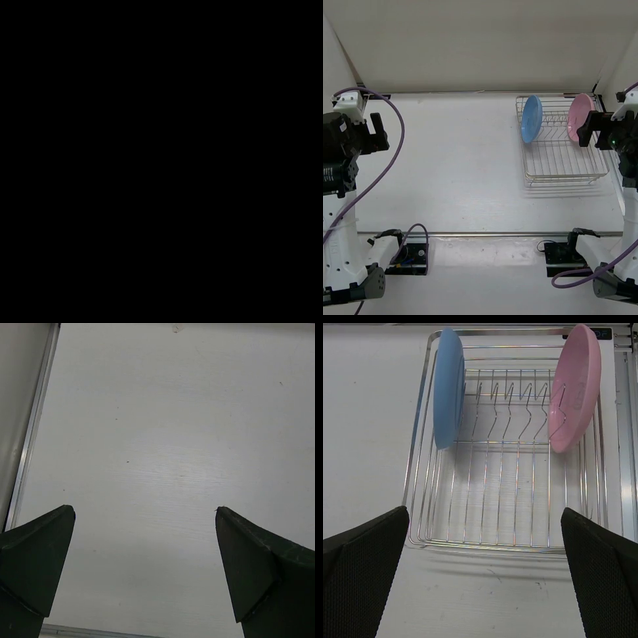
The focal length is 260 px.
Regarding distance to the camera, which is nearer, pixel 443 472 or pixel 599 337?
pixel 443 472

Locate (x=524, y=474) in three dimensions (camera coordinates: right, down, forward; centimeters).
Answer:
(8.7, -1.1, 50.0)

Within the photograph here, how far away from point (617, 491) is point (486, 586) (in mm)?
303

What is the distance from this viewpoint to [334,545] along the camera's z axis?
9.0cm

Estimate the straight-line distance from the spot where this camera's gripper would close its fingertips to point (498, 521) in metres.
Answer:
0.340

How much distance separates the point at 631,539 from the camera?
453 millimetres

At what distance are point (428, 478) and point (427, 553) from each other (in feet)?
0.485

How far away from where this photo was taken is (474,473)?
0.515 metres

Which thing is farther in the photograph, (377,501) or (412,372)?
(412,372)

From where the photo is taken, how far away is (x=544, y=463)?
50.1 centimetres

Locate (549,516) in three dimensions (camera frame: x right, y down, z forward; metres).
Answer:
(0.128, 0.067, 0.471)

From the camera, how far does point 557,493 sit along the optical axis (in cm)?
48.2

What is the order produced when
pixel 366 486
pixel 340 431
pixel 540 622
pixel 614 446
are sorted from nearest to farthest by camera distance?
1. pixel 540 622
2. pixel 614 446
3. pixel 366 486
4. pixel 340 431

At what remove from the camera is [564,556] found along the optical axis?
1.476 feet

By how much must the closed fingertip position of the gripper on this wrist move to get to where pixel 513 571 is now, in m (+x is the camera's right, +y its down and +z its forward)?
(0.057, 0.144, 0.306)

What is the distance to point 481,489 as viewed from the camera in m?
0.505

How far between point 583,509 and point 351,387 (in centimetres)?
58.0

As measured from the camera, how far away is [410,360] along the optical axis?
0.614 metres

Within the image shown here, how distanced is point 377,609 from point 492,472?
0.411 metres

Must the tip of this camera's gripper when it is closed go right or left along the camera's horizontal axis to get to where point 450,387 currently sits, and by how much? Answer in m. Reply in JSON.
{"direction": "left", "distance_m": 0.044}

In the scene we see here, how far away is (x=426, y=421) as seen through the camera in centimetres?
56.3

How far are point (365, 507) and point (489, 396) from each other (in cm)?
34.7

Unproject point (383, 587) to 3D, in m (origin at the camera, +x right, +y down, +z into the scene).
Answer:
(-0.044, 0.049, 0.118)

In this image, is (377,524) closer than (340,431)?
Yes

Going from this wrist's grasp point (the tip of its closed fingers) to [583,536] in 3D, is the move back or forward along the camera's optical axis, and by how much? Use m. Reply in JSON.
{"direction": "back", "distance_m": 0.041}

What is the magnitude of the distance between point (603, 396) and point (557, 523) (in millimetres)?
287

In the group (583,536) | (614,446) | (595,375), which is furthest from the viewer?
(614,446)
